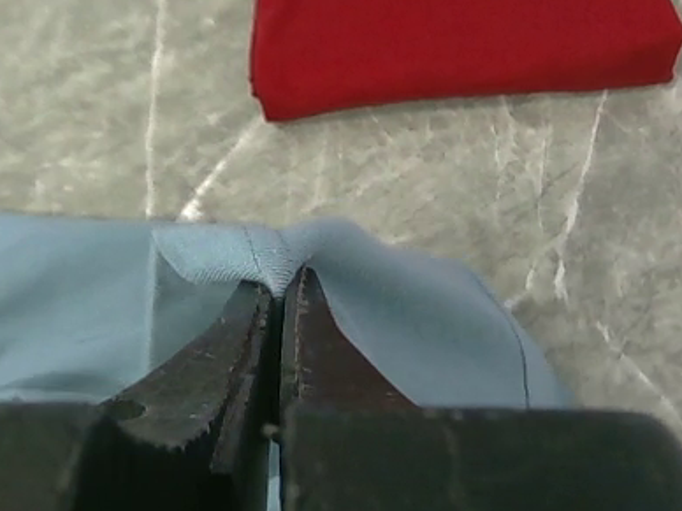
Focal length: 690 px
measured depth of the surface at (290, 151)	0.423 m.
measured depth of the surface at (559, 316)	0.374 m.
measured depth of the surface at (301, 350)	0.097 m.
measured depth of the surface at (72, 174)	0.435 m.
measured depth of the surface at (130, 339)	0.396 m.
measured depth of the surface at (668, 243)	0.381 m.
